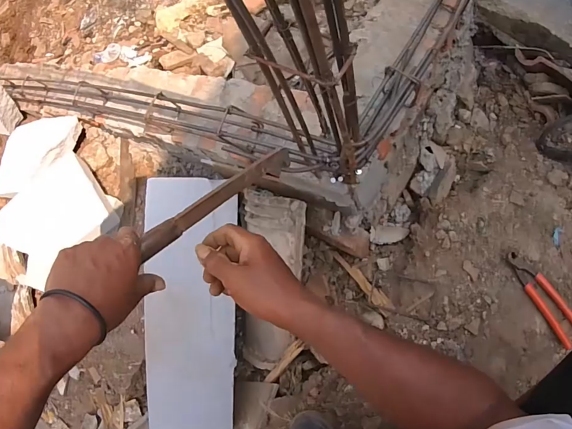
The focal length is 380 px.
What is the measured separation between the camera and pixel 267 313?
36.9 cm

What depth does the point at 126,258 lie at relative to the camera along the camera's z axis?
1.067 ft

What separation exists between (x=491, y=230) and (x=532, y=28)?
51.2 cm

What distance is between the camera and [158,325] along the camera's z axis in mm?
744

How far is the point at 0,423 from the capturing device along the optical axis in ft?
0.574

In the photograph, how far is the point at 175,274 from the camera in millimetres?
763

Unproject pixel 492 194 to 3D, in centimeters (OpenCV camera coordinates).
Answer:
(41.7, -5.4, 68.6)

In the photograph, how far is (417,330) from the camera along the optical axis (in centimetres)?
66.5

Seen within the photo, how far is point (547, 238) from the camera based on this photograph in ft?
1.980

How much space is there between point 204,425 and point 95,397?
1.192 feet

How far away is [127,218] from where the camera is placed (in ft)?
2.857

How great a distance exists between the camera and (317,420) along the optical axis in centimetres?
63.5

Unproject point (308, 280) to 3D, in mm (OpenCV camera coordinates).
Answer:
(55, 156, 893)

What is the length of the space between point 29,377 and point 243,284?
22.3 centimetres

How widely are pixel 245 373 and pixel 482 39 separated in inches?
42.98

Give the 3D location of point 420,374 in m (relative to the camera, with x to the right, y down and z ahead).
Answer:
(0.127, 0.141, 0.310)

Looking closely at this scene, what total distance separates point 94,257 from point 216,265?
0.421 feet
